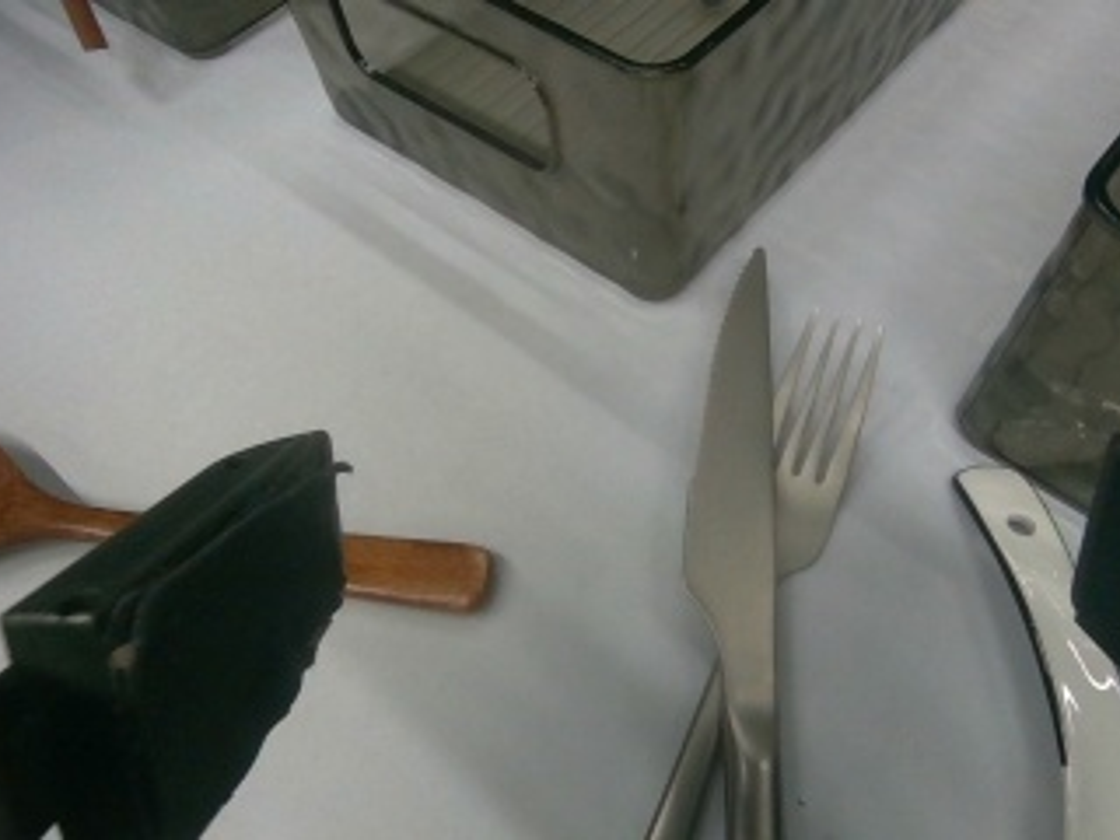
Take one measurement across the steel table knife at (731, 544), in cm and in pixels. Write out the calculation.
Actual span ≈ 2.0 cm
Edges: (683, 545), (771, 544)
Apparent span = √((771 − 683)² + (545 − 544)²) = 88 px
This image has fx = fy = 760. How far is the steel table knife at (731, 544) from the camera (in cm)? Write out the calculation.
Distance from the camera = focal length × actual span ÷ apparent span = 760 × 2.0 ÷ 88 = 17.3 cm
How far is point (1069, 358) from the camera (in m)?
0.15
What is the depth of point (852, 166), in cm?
24.4
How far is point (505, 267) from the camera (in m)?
0.23
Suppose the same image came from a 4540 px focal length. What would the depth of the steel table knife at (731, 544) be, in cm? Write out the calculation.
Distance from the camera = focal length × actual span ÷ apparent span = 4540 × 2.0 ÷ 88 = 103.2 cm
